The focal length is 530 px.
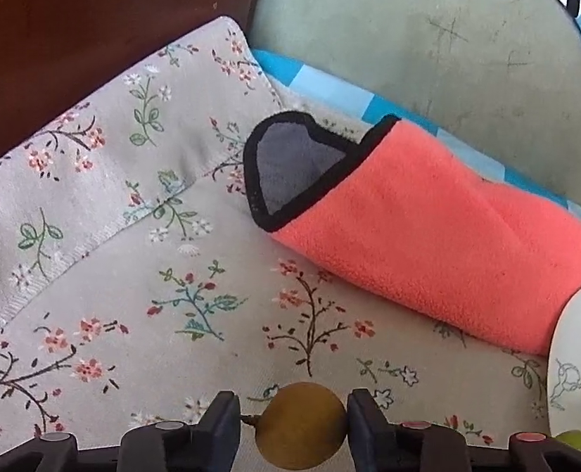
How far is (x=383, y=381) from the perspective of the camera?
8.70 inches

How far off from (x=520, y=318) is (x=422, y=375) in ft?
0.208

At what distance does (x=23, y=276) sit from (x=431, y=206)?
200 mm

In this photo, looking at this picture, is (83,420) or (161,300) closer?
(83,420)

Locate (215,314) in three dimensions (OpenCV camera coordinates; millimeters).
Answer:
(-33, 34, 226)

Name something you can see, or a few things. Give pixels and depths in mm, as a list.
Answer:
- floral cloth (51,297): 215 mm
- folded coral towel (431,241): 253 mm
- small brown fruit (301,425): 135 mm

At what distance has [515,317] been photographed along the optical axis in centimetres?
24.6

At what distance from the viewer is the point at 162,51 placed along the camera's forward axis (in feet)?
0.964

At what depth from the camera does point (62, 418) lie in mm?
179

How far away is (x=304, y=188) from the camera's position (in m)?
0.261

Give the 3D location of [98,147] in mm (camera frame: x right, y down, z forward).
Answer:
(-92, -44, 241)

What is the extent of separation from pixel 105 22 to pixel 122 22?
0.050 ft

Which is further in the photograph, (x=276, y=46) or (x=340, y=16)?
(x=276, y=46)

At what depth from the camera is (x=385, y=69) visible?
0.389m

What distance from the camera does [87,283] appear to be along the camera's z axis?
0.737ft

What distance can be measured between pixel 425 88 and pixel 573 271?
18.3 cm

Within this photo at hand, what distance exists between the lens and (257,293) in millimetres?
239

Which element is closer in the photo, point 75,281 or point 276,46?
point 75,281
